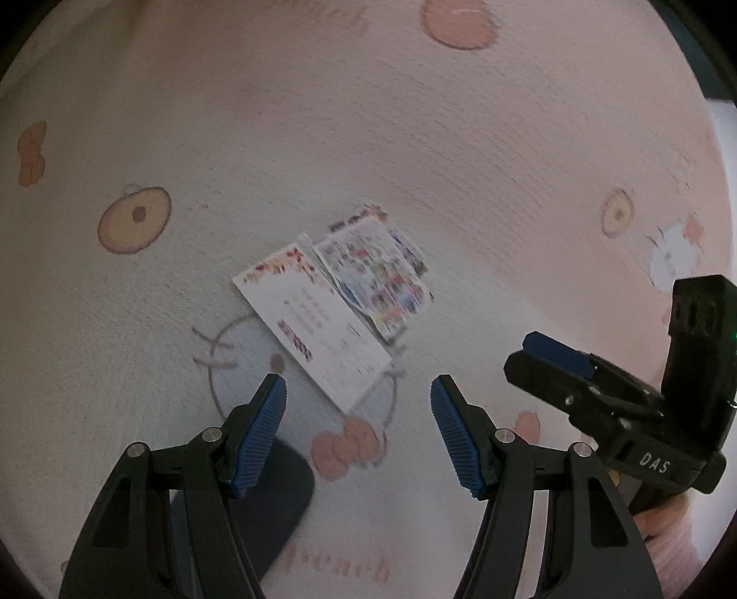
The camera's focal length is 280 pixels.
Question: How far does the white card at (285, 288) extend at its longest? (Unit: inches)
Answer: 4.1 inches

